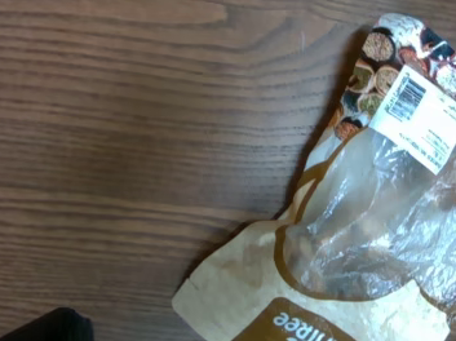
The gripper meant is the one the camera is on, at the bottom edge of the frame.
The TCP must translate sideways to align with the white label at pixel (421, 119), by 3 inches to the right.
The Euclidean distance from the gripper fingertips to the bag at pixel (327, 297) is 5 inches.
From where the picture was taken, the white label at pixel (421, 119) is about 9 inches away.
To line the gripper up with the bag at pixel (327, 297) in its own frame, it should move 1 inch to the right and 3 inches down.
